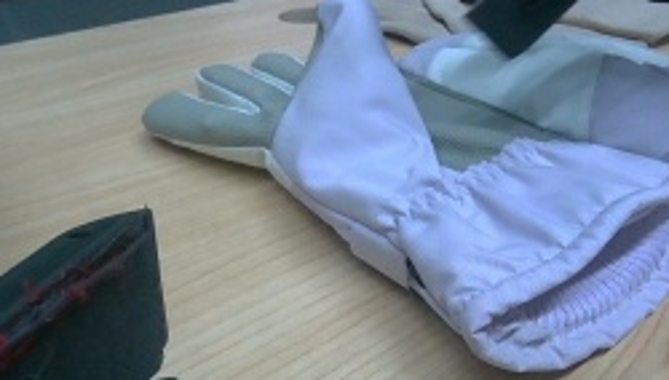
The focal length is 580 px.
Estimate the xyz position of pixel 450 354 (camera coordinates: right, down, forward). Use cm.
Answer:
(3.5, 4.9, 16.9)

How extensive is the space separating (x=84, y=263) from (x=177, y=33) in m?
0.424

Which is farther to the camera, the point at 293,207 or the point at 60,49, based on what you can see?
the point at 60,49

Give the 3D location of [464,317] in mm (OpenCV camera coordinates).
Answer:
(33, 33, 145)

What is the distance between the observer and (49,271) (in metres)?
0.071

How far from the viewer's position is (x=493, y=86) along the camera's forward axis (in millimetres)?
264

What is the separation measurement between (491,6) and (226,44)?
27.8 cm

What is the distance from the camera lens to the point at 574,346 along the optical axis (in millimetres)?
158

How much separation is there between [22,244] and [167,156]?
7.8 centimetres

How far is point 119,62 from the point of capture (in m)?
0.414

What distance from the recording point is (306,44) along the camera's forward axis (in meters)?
0.429

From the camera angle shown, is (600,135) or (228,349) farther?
(600,135)

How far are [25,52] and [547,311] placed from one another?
425mm

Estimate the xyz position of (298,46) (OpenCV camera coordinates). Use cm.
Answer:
(-2.5, -10.2, 42.6)

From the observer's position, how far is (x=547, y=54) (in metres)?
0.262

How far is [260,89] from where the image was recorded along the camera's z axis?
291 mm

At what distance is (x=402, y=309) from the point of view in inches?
7.37

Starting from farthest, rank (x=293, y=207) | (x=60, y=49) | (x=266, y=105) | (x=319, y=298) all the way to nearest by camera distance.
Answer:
(x=60, y=49), (x=266, y=105), (x=293, y=207), (x=319, y=298)

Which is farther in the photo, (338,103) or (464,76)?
(464,76)

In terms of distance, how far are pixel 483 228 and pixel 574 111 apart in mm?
91

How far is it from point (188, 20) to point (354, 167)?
335 mm

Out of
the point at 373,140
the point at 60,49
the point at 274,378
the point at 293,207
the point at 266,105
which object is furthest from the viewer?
the point at 60,49

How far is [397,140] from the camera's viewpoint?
222 mm
